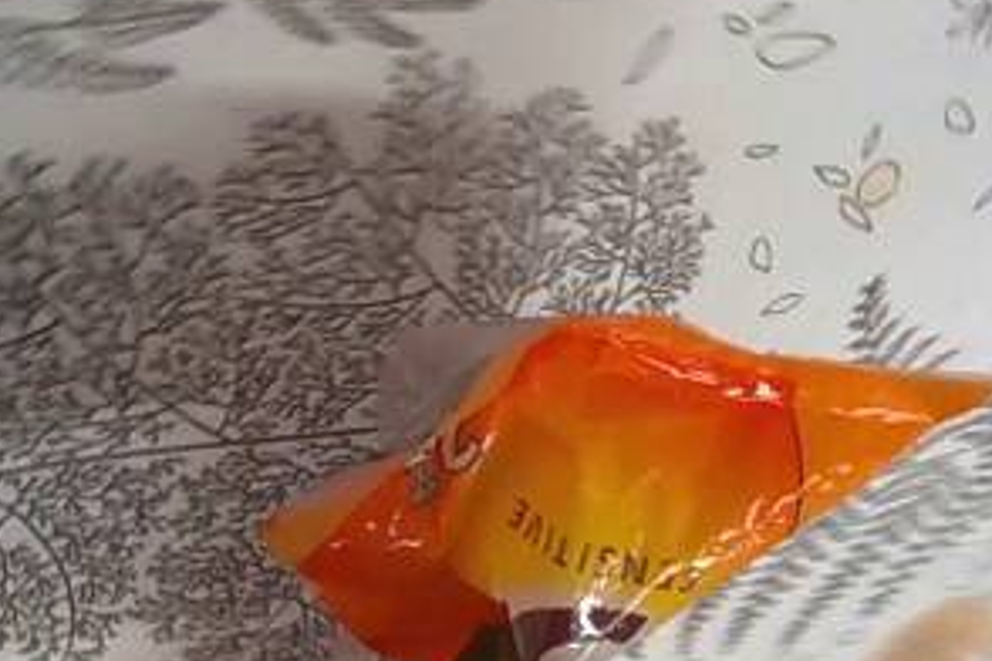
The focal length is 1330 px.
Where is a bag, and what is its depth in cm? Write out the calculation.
Position in the image: (619, 473)
Opposite edges: (536, 324), (715, 589)
Span in the image = √((715 - 536)² + (589 - 324)²) = 320 px
True span ≈ 2.9 cm
Depth = focal length × true span / span in the image = 1330 × 2.9 / 320 = 12.1 cm
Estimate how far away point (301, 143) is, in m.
0.137
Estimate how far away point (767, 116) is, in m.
0.165
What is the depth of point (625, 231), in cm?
16.8
